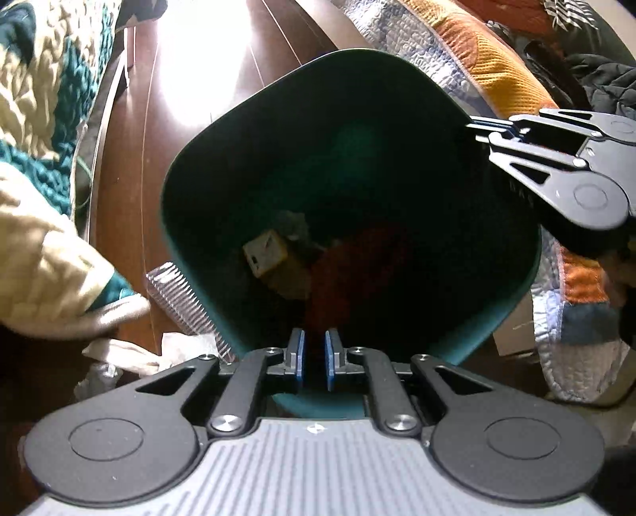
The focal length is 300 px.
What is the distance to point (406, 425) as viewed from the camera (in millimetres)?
57

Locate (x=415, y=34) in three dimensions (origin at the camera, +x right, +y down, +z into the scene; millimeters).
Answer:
(158, -360, 343)

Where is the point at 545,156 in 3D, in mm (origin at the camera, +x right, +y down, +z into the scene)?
(115, -54, 108)

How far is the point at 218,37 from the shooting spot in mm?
674

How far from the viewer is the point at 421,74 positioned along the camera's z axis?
0.169 m

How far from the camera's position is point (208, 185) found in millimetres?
205

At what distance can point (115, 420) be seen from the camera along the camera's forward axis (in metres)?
0.051

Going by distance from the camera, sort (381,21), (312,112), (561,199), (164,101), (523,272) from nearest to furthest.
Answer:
(561,199), (523,272), (312,112), (381,21), (164,101)

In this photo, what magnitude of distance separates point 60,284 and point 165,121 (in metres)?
0.534

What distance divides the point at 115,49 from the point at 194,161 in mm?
532

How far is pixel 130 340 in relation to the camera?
356 mm

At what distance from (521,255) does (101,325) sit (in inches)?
9.87

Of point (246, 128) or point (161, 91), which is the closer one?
point (246, 128)

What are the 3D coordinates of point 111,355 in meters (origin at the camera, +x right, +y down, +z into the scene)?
(-0.240, 0.108, 0.279)

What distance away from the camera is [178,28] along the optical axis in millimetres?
646

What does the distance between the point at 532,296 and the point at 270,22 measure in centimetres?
113.7

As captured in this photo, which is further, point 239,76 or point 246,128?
point 239,76

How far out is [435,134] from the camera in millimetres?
197

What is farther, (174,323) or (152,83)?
(152,83)

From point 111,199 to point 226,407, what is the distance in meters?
0.478

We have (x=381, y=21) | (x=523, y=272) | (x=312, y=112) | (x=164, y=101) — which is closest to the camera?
(x=523, y=272)

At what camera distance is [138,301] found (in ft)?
0.458

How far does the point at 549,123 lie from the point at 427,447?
0.183 metres
